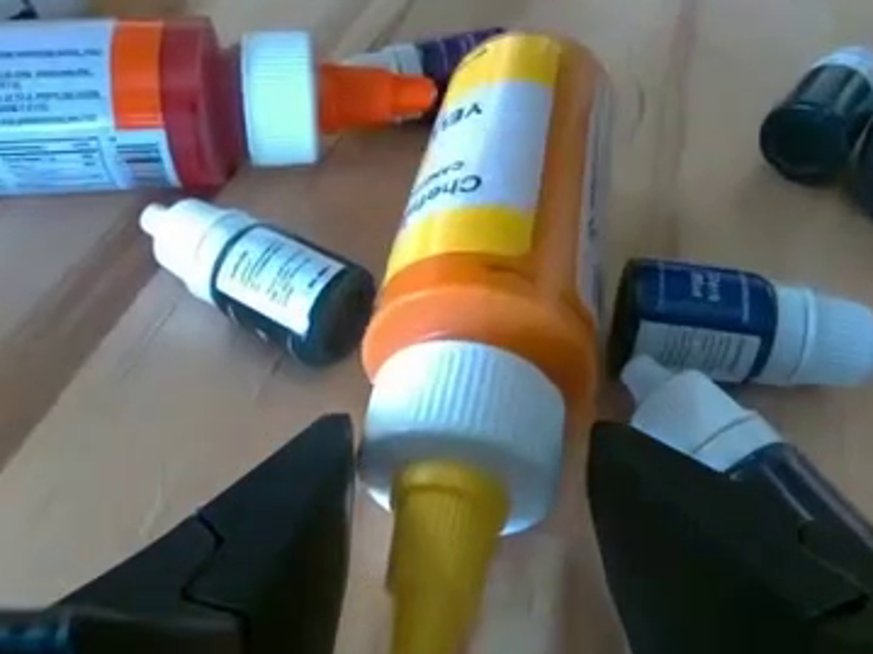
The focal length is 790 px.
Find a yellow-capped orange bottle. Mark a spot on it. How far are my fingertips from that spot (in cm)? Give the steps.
Where the fingertips would meet: pixel (486, 458), depth ≈ 11.0 cm
Yellow-capped orange bottle: pixel (482, 336), depth ≈ 10.5 cm
Forward = object depth − fingertip depth = 10.5 − 11.0 = -0.5 cm
Right of the fingertips ≈ -0.1 cm
Down from the fingertips ≈ -1.7 cm
Distance = √(forward² + right² + down²) = √((-0.5)² + (-0.1)² + (-1.7)²) = 1.8 cm
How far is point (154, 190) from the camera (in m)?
0.178
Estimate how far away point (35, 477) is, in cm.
12.8
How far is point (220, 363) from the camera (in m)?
0.144
